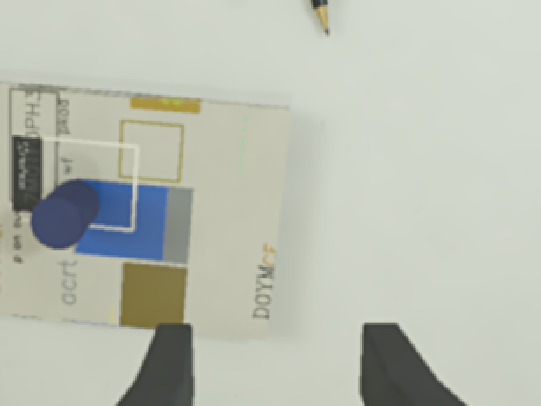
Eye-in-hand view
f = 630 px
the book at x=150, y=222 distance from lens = 349 millimetres
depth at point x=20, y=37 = 334 millimetres
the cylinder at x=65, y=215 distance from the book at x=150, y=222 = 56 millimetres
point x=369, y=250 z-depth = 377 millimetres
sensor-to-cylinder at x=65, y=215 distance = 305 millimetres
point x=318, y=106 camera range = 352 millimetres
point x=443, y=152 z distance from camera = 363 millimetres
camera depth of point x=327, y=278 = 381 millimetres
